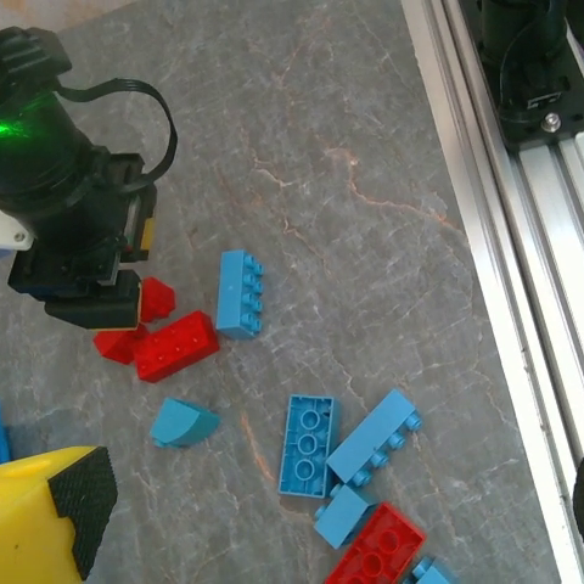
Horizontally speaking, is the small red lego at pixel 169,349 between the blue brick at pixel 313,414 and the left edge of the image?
yes
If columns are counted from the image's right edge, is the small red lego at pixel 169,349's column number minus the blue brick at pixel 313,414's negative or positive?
positive
